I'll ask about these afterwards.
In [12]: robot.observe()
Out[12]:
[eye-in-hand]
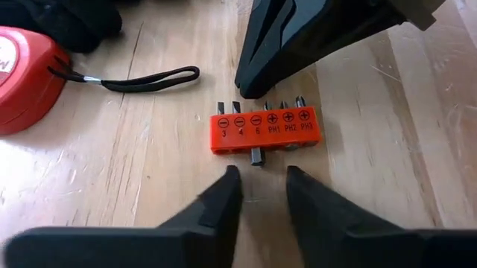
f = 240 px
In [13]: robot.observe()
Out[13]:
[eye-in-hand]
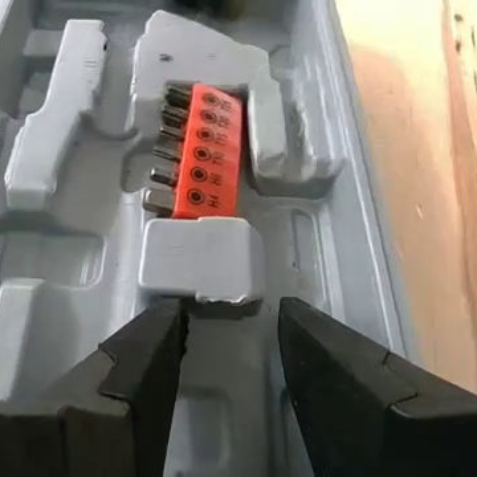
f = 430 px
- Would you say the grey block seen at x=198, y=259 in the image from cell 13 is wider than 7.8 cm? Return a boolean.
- false
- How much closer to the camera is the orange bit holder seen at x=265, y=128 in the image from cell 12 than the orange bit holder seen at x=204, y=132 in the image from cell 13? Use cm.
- 2.3 cm
